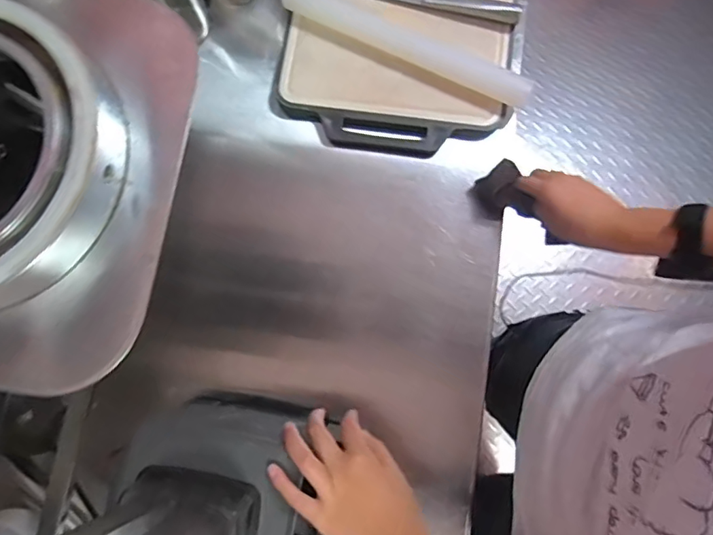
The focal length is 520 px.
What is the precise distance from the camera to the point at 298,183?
1033 mm

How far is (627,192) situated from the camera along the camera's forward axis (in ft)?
4.64

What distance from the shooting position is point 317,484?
18.51 inches

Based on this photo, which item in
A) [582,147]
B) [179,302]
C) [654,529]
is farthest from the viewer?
[582,147]

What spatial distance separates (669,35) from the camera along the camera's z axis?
1469mm

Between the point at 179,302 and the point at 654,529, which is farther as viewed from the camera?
the point at 179,302

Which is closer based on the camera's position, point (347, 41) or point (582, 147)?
point (347, 41)

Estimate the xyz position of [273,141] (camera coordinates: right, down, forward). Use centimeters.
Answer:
(-15.8, -24.1, 97.0)

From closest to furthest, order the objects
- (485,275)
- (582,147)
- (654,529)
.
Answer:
(654,529) → (485,275) → (582,147)

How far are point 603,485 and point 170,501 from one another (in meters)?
0.34

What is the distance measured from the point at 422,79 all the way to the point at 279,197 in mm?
463

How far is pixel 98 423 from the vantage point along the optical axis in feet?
2.43

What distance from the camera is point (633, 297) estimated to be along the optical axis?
1.35 metres

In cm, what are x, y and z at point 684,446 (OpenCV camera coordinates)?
(20.0, 10.8, 32.4)

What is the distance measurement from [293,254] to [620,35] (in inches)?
46.75

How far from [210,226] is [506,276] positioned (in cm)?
81.5

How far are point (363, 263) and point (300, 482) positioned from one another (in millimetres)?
685

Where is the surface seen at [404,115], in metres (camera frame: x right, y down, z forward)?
(0.063, -0.199, 0.664)

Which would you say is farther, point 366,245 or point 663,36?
point 663,36

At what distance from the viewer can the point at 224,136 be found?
948mm

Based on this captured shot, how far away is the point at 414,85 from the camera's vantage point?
2.181ft

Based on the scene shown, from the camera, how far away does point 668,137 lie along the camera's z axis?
1.44m

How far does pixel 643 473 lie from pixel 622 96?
4.541 ft
